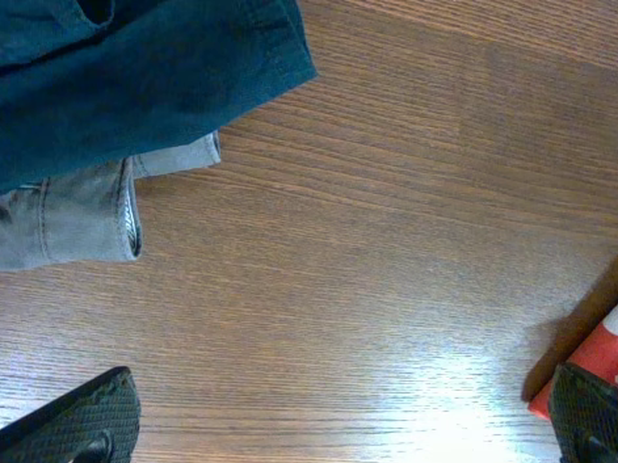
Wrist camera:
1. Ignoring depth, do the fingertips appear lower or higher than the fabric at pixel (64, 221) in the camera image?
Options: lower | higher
lower
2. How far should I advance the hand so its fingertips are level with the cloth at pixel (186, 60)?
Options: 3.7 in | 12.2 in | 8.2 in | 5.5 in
3.7 in
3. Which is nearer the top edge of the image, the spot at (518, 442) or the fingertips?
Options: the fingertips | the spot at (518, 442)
the fingertips
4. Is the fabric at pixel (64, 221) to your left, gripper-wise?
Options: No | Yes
Yes
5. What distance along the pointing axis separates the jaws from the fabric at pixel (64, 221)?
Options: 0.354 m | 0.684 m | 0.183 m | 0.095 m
0.095 m
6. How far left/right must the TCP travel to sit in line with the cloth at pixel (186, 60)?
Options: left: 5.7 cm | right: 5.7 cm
left: 5.7 cm
